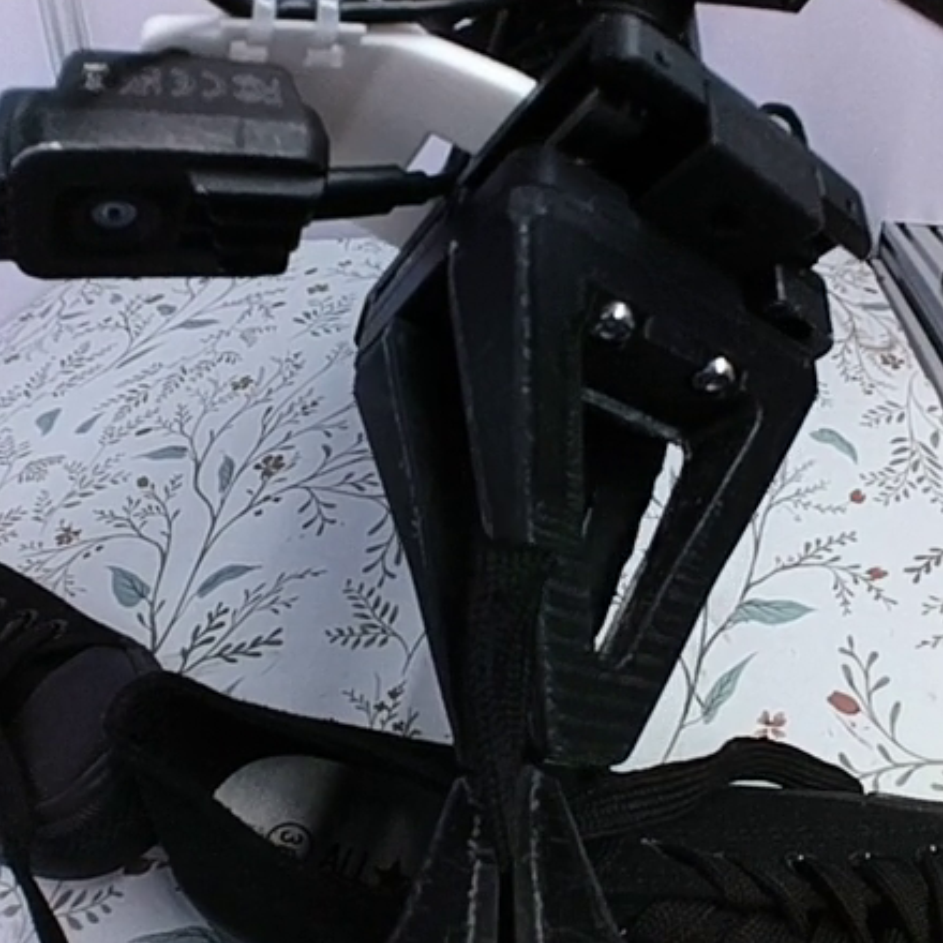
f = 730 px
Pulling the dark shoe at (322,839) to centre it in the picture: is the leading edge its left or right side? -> right
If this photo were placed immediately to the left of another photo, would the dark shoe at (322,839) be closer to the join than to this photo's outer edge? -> no
